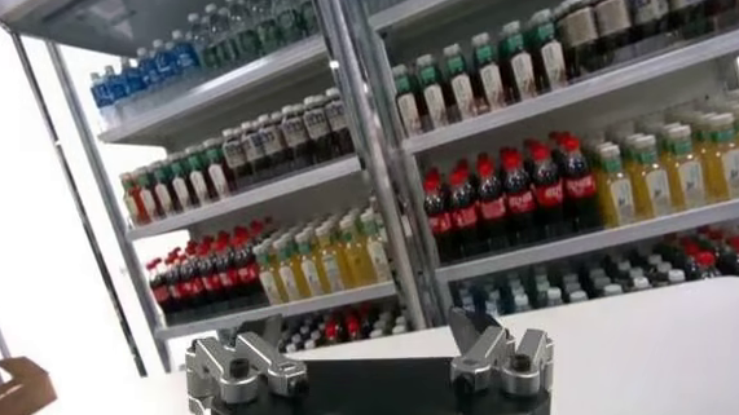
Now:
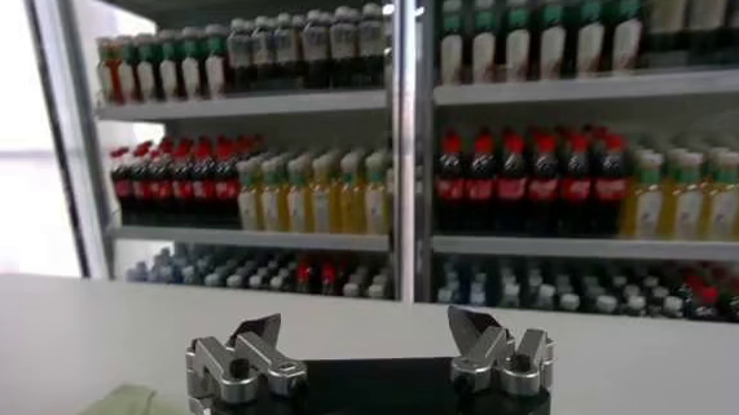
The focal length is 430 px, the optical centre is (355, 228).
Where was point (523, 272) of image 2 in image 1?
[531, 280]
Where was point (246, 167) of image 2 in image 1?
[261, 249]
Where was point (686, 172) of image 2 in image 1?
[645, 154]
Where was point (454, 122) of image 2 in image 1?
[434, 162]
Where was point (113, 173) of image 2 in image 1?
[152, 283]
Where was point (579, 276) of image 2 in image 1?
[585, 271]
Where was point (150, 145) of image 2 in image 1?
[179, 250]
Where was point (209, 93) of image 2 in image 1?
[216, 195]
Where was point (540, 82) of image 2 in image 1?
[491, 112]
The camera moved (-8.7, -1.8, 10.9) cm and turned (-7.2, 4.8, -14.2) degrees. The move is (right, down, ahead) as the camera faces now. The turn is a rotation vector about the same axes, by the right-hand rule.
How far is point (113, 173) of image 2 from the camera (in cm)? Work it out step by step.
Same point in image 1: (152, 283)
Lens distortion: small
Without the rotation = (152, 283) rotated by (7.2, -4.8, 14.2) degrees = (106, 172)
Shift in x = 106 - 113 = -7 px, too small to triangulate
Estimated depth: about 127.7 cm
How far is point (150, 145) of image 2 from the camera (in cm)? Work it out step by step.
Same point in image 1: (179, 250)
Lens distortion: small
Without the rotation = (179, 250) rotated by (7.2, -4.8, 14.2) degrees = (141, 146)
Shift in x = 141 - 150 = -9 px, too small to triangulate
Estimated depth: about 137.4 cm
